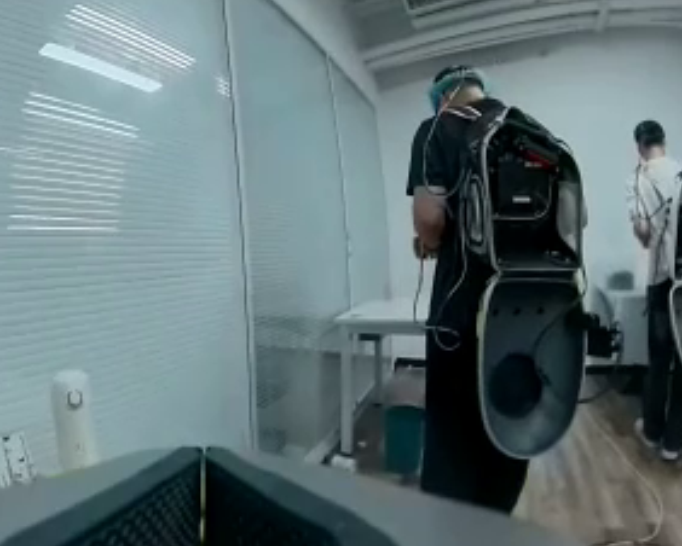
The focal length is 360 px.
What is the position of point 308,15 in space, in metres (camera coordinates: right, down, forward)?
(-0.094, -1.513, 1.916)

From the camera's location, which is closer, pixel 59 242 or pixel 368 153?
pixel 59 242

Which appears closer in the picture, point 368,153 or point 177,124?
point 177,124

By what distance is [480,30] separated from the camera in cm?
261.5

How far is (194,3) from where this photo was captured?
3.333 ft

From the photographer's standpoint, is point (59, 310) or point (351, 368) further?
point (351, 368)

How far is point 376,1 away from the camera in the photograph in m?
2.752

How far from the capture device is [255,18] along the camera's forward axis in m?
1.380

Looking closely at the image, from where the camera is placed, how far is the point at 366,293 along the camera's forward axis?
253.8 cm

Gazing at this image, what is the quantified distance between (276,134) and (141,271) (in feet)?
3.048

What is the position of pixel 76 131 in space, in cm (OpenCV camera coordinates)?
(-56.9, -33.1, 62.8)

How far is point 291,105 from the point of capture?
1.631 m

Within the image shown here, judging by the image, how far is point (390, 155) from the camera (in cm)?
324.2

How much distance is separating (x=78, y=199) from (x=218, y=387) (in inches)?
28.77

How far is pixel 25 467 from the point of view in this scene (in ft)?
1.127

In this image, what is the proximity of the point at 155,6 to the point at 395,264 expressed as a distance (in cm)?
266.6

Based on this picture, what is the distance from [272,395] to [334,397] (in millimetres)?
712

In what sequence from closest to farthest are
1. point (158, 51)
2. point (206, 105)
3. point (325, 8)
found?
point (158, 51) < point (206, 105) < point (325, 8)

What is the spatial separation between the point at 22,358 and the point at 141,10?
3.308 ft

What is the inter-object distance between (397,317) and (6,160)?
1745 mm

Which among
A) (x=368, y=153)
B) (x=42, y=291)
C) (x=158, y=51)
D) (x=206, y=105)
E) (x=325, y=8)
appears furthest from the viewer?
(x=368, y=153)

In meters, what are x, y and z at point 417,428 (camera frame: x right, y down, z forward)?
(0.395, 0.741, 1.770)

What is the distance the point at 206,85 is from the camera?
1.064 metres
